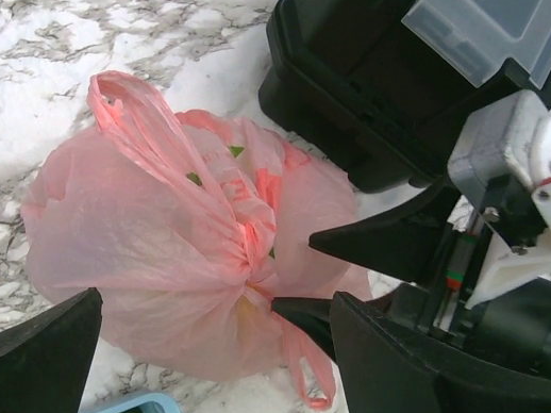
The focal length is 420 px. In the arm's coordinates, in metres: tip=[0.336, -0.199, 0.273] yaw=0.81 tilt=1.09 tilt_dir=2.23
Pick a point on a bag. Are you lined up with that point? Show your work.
Bag: pixel (146, 246)
Going straight down, the gripper lands at: (153, 321)
Offset right in the picture ≈ -0.017 m
Offset up in the picture ≈ 0.043 m
Picture right, in the arm's axes = (cos(yaw), sin(yaw)) = (cos(0.81), sin(0.81)) = (0.689, 0.724)
Picture up, in the arm's axes = (-sin(yaw), cos(yaw)) = (-0.724, 0.689)
Move = offset right × picture right + offset up × picture up = -0.017 × (0.689, 0.724) + 0.043 × (-0.724, 0.689) = (-0.043, 0.017) m
Target = tip + move = (0.336, -0.199) + (-0.043, 0.017) = (0.293, -0.182) m
Distance to move = √((-0.043)² + 0.017²) = 0.046 m
Lined up (within 0.02 m)? 0.046 ≥ 0.02, so no
